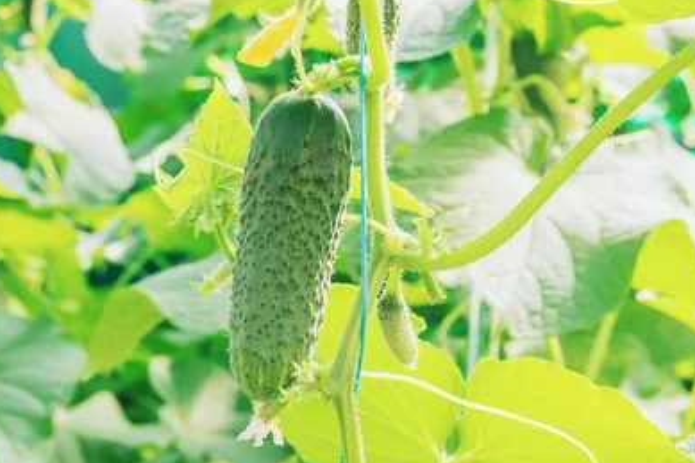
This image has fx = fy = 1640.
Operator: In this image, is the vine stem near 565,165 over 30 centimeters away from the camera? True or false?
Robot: True
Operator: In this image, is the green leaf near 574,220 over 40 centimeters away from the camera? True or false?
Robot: True
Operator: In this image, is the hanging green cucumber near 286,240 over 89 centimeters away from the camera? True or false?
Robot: False
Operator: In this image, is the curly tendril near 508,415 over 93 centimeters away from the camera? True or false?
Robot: False
